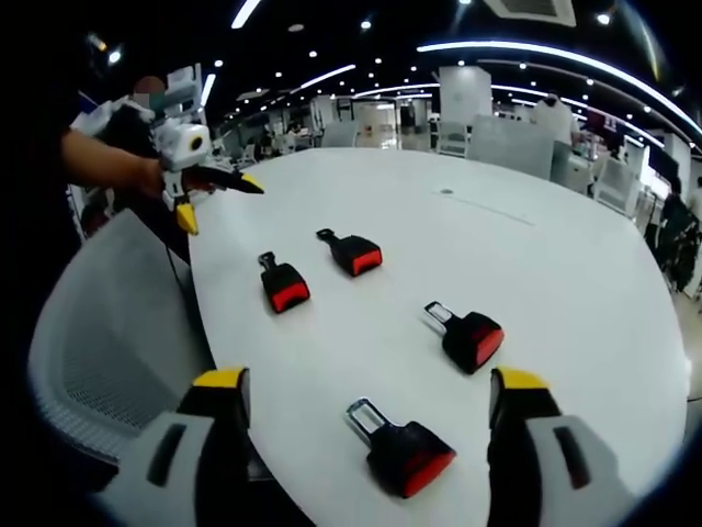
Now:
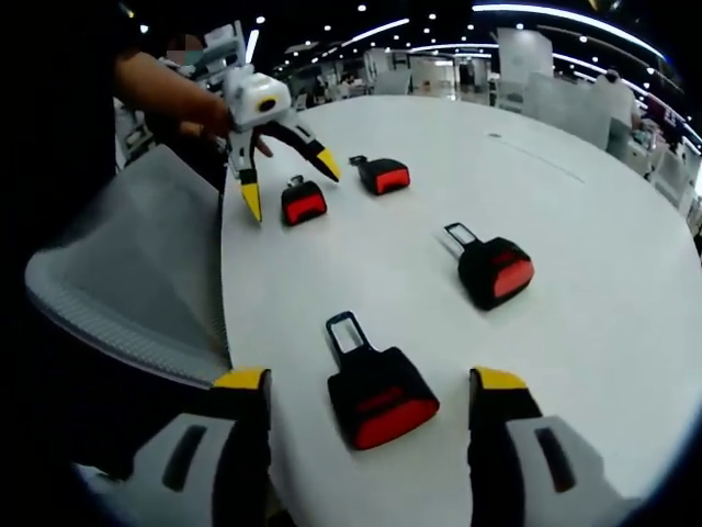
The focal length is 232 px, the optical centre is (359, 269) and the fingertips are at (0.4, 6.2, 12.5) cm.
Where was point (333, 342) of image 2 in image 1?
[359, 425]
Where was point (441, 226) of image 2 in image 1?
[421, 307]
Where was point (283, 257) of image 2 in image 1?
[280, 347]
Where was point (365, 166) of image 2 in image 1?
[337, 245]
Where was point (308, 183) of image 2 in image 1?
[285, 266]
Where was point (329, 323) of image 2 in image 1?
[349, 411]
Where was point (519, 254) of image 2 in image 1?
[492, 325]
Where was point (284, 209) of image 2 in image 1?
[269, 295]
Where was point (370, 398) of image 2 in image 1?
[408, 462]
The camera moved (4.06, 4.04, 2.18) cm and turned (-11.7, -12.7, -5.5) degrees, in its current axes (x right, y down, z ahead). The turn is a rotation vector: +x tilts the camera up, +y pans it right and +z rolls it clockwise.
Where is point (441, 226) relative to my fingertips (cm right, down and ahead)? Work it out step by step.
In image 1: (421, 307)
Lens distortion: too large to triangulate
Depth ≈ 22.3 cm
Right of the camera ≈ 8.4 cm
Down from the camera ≈ -4.4 cm
Offset = (right, down, depth) - fingertips = (8.4, -4.4, 22.3) - (0.4, 6.2, 12.5) = (8.0, -10.6, 9.8) cm
Is that point where the fingertips would close? no
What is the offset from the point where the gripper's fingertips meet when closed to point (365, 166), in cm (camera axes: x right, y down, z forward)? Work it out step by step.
In image 1: (337, 245)
Lens distortion: too large to triangulate
Depth ≈ 29.2 cm
Right of the camera ≈ 0.9 cm
Down from the camera ≈ -14.0 cm
Offset = (right, down, depth) - fingertips = (0.9, -14.0, 29.2) - (0.4, 6.2, 12.5) = (0.5, -20.2, 16.7) cm
Is that point where the fingertips would close? no
